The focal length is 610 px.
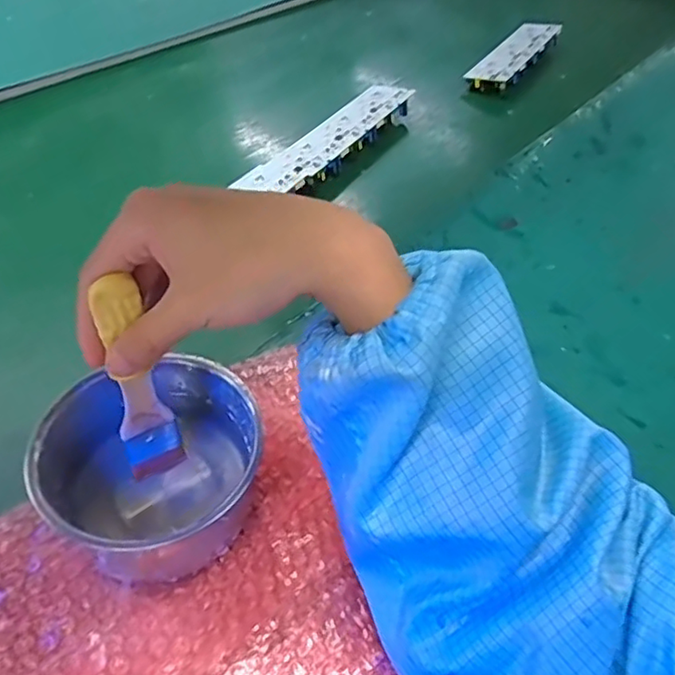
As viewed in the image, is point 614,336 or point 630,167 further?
point 630,167

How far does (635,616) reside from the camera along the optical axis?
26.2 centimetres

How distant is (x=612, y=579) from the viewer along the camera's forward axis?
0.857ft

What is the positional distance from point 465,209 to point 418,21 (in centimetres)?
61.6

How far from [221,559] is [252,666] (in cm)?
6.1

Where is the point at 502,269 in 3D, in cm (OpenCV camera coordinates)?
(15.8, -6.5, 57.5)

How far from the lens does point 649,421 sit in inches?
18.17

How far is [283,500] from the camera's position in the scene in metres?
0.390

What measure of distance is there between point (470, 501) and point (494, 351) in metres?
0.066

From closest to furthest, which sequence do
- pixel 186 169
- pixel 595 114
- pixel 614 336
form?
pixel 614 336
pixel 186 169
pixel 595 114

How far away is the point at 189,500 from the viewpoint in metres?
0.378

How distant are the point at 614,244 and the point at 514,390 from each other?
1.327ft

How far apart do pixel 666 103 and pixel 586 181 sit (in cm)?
28.2

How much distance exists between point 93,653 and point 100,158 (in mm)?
522

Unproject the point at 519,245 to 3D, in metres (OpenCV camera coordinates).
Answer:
(0.182, -0.091, 0.597)

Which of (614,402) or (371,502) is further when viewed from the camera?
(614,402)

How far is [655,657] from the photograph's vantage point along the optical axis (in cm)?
25.7

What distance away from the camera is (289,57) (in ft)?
2.894

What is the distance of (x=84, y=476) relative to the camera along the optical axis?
355mm

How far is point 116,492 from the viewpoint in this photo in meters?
0.363

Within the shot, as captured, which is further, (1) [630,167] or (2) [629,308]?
(1) [630,167]

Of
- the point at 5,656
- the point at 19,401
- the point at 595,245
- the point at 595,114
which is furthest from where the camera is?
the point at 595,114

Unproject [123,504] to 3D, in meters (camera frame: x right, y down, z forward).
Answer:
(-0.125, 0.098, 0.362)
